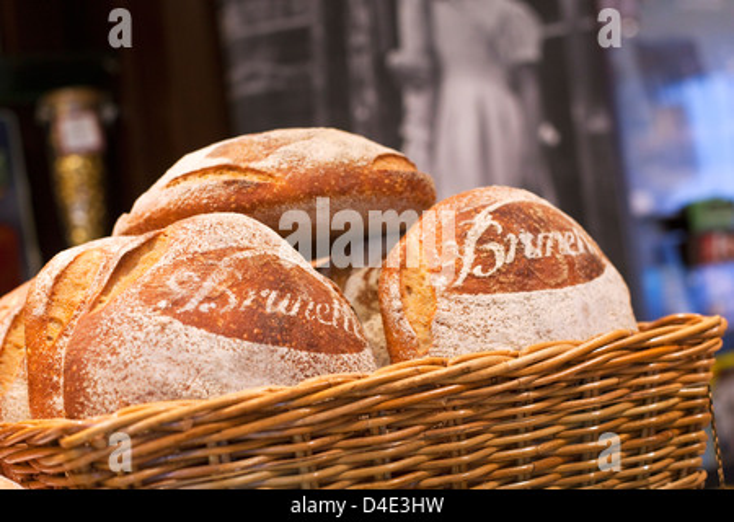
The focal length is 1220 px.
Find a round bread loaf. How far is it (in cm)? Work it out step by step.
Pixel: (183, 320)
Opposite edges: (26, 333), (346, 304)
Span in the image = √((346 − 26)² + (333 − 304)²) = 321 px
True span ≈ 23.0 cm
Depth = focal length × true span / span in the image = 1220 × 23.0 / 321 = 87.4 cm
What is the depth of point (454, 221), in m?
0.983
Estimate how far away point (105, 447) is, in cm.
78.1
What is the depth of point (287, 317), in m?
0.877
